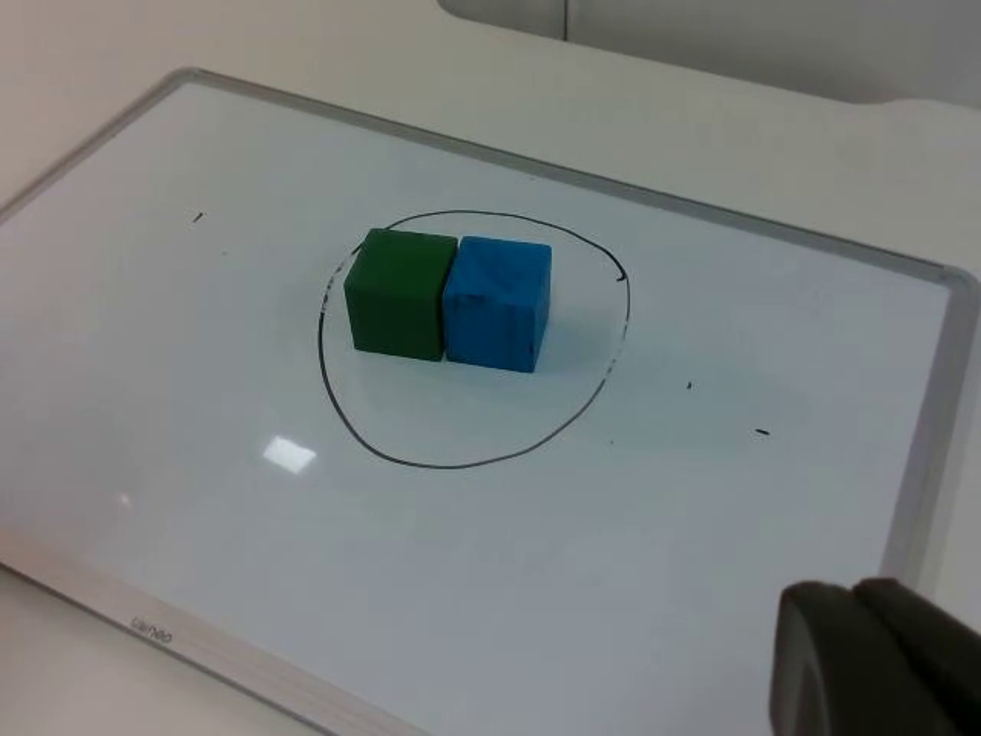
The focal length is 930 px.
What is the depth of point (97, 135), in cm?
67.1
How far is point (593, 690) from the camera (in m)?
0.382
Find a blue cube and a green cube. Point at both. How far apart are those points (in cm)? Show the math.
Blue cube: pixel (498, 284), depth ~ 47.1 cm
Green cube: pixel (396, 279), depth ~ 47.9 cm
Offset across the image ~ 5.3 cm
Depth offset = 47.9 - 47.1 = 0.8 cm
Total distance = sqrt(offset across the image**2 + depth offset**2) = sqrt(5.3**2 + 0.8**2) = 5.4 cm
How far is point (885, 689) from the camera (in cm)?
9.0
